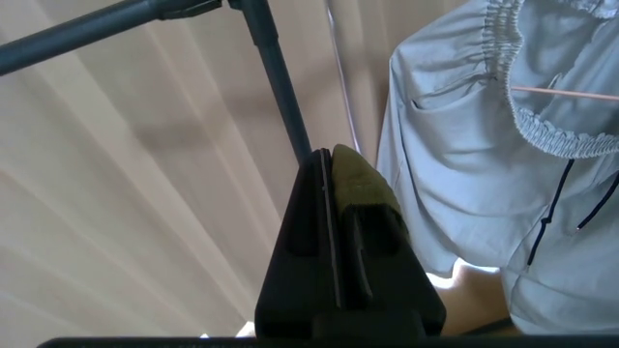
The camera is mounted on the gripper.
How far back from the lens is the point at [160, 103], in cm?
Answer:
54.9 centimeters.
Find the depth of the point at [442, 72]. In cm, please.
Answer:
41.8 centimeters.
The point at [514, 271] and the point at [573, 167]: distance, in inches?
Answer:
9.6 inches.
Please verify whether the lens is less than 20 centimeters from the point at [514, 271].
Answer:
No.
